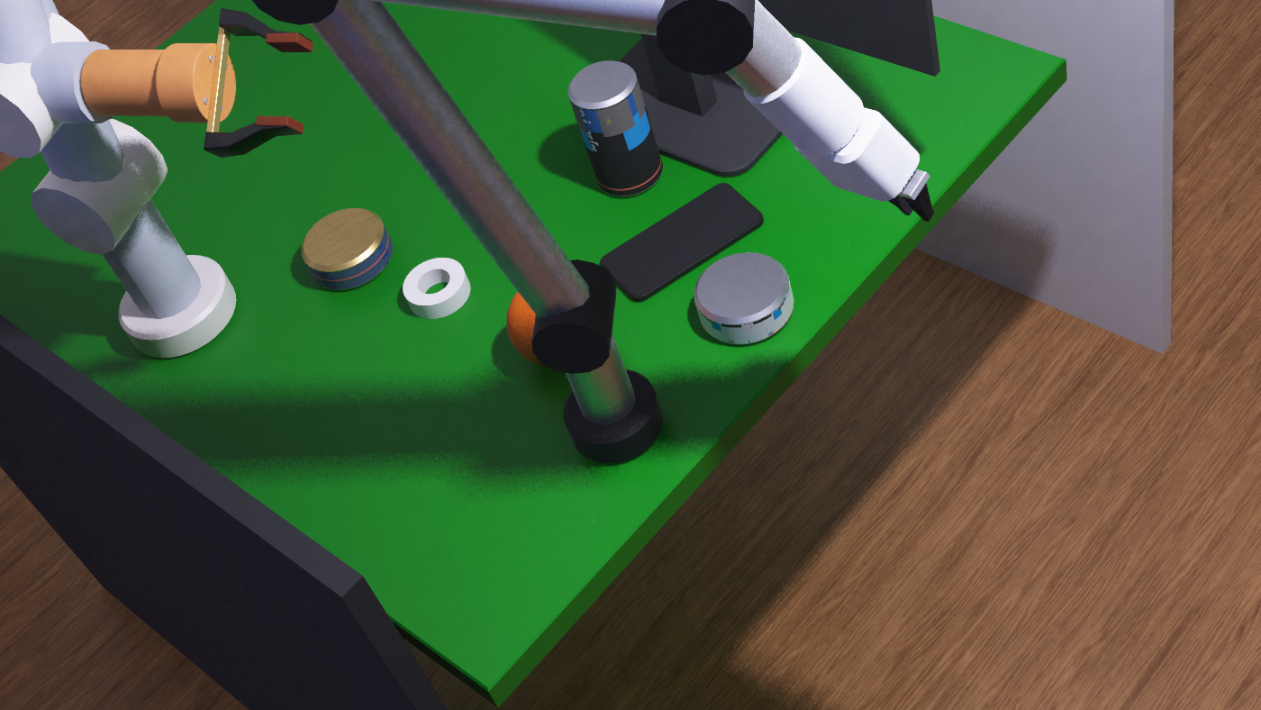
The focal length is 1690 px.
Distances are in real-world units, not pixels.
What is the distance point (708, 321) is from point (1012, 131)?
1.209 feet

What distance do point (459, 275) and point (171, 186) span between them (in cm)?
41.2

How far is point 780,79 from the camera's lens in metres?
1.10

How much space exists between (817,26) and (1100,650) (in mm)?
812

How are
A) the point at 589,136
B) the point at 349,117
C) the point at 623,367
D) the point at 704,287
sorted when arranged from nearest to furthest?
the point at 623,367, the point at 704,287, the point at 589,136, the point at 349,117

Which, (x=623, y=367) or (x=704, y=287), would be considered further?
(x=704, y=287)

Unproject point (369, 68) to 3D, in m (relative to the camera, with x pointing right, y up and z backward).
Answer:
(-0.175, 0.192, -1.137)

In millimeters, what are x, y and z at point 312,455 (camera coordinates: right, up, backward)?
(-285, -90, -1520)

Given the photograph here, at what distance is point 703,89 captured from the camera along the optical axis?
1.66 metres

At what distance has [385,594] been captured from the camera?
1401 millimetres

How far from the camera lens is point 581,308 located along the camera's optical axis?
1317mm

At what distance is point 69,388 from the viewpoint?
1319 mm

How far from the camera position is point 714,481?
7.095 ft

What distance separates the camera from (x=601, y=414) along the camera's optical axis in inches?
55.43

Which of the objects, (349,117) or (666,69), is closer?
(666,69)

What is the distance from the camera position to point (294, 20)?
3.598 ft

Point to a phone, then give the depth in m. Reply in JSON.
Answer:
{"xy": [681, 241], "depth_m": 1.574}

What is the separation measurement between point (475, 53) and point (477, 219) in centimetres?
65.1
